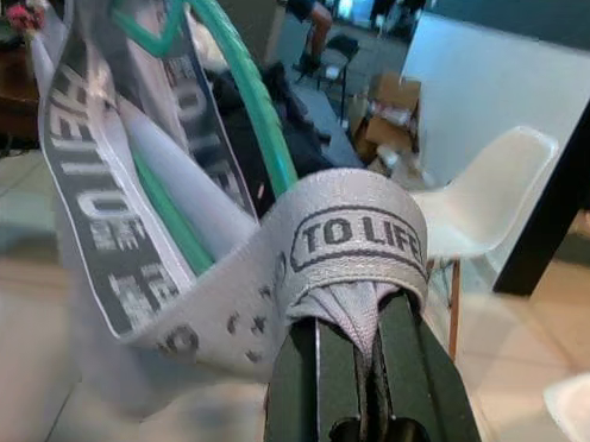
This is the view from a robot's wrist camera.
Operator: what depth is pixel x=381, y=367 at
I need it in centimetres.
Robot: about 7.6 cm
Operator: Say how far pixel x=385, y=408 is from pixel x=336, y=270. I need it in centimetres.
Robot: about 2.5 cm
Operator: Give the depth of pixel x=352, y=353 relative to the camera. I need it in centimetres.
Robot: about 7.6 cm
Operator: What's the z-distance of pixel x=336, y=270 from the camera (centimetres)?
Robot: about 8.7 cm
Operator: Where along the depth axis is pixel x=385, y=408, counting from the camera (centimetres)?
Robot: about 7.2 cm
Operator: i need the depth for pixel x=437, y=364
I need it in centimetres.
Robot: about 7.9 cm
